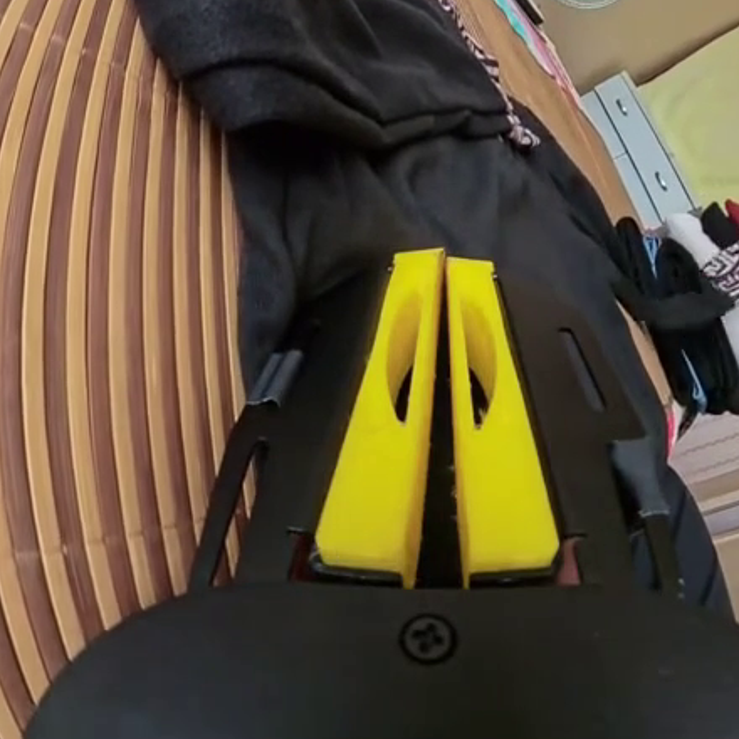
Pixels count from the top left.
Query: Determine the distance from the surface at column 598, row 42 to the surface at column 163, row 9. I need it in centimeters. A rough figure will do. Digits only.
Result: 276
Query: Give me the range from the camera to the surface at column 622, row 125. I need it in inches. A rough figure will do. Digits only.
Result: 85
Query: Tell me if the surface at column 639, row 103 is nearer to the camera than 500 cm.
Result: Yes
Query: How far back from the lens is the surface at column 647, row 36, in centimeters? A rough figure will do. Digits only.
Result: 189
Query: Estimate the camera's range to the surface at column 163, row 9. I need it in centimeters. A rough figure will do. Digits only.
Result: 11
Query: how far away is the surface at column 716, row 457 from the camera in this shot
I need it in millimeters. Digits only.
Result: 2414
